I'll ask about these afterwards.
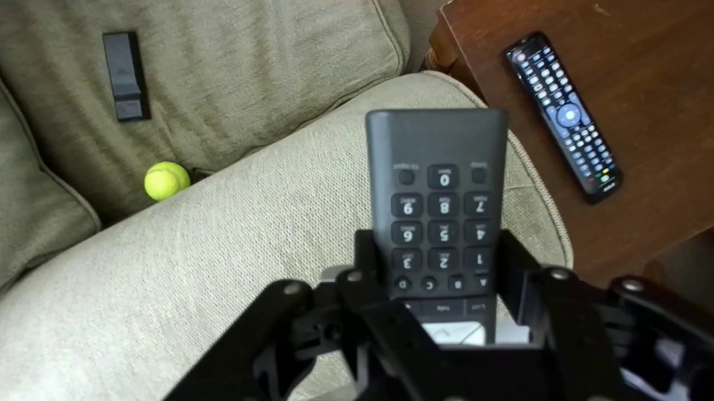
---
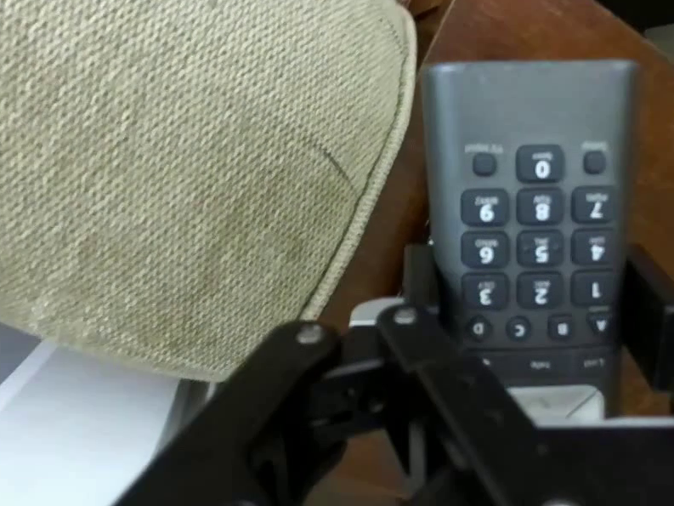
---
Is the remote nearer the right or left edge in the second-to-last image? Right
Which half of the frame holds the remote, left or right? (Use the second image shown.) Right
